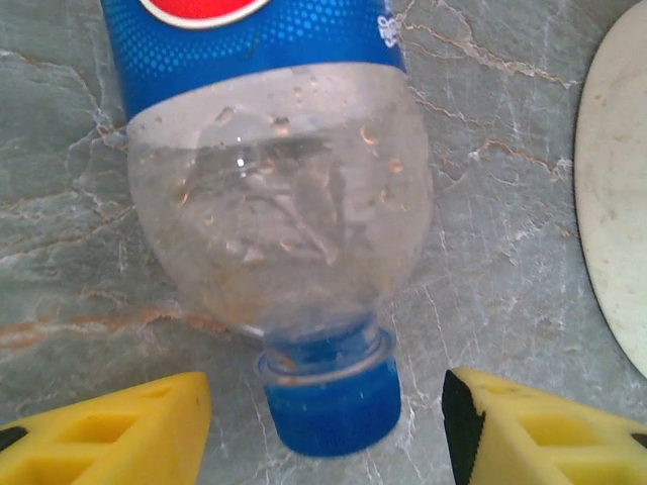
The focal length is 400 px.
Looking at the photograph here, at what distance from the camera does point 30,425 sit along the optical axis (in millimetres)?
67

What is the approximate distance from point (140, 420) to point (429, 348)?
97mm

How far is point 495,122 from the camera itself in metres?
0.156

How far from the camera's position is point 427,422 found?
13.5 cm

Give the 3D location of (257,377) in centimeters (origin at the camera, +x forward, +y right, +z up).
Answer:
(11.1, -1.7, -3.7)

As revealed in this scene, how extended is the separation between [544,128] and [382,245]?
137 millimetres

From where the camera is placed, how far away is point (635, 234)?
0.504 ft

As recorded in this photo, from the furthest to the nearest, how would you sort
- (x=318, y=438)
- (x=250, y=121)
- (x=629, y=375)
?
(x=629, y=375) → (x=318, y=438) → (x=250, y=121)

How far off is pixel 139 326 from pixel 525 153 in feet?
0.511

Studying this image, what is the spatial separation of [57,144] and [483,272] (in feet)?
0.461

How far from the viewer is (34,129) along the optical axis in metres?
0.091

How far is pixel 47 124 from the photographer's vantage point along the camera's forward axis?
0.092 meters

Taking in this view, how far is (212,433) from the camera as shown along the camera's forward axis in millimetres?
105

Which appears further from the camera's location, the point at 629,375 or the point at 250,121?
the point at 629,375

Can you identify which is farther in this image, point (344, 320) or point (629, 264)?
point (629, 264)

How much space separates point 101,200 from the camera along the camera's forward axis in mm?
96

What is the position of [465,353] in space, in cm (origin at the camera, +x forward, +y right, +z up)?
(14.4, 5.3, -4.0)
